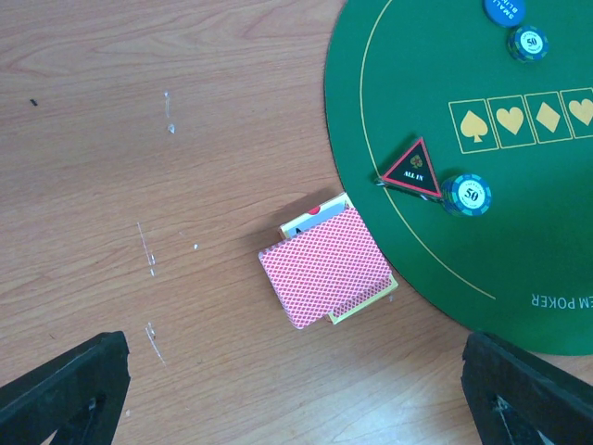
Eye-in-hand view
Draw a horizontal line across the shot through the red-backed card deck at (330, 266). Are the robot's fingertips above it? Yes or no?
No.

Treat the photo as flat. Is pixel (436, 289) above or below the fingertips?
In the photo, pixel (436, 289) is above the fingertips.

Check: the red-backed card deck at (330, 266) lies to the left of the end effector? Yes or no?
no

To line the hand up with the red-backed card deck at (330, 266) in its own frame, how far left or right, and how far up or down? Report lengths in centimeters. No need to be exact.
Shift 3 cm to the right and 8 cm down.

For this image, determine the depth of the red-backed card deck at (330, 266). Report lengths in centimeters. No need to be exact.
Roughly 29 cm from the viewpoint.

